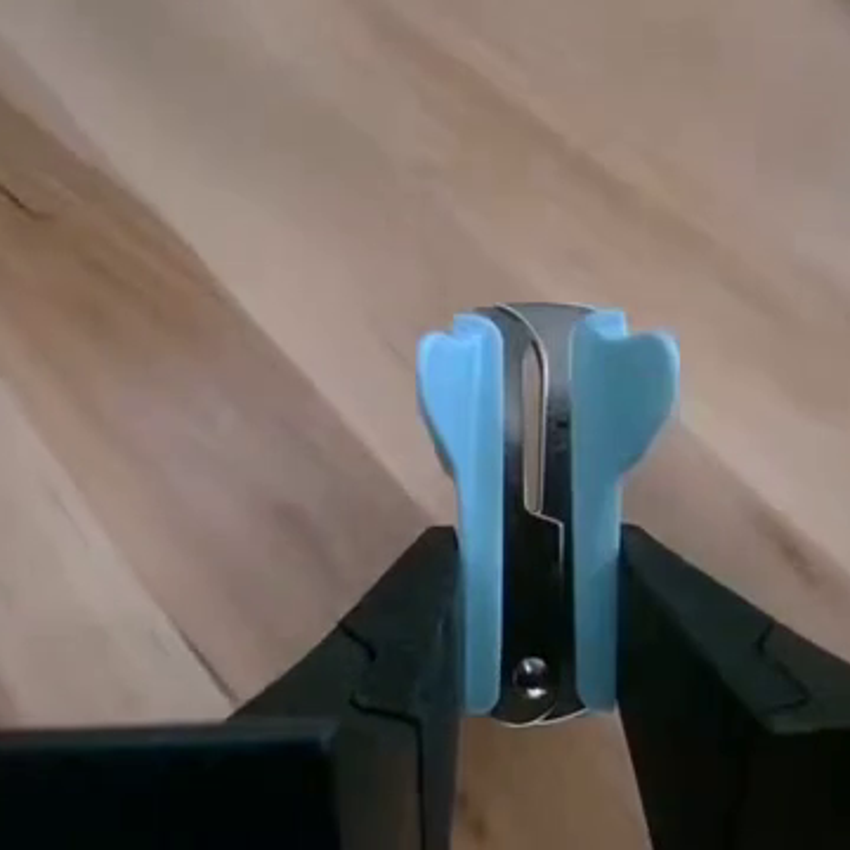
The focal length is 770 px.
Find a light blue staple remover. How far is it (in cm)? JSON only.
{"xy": [544, 390], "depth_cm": 10.3}
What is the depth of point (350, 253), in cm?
16.0
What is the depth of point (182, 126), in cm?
17.6
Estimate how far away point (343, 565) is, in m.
0.136
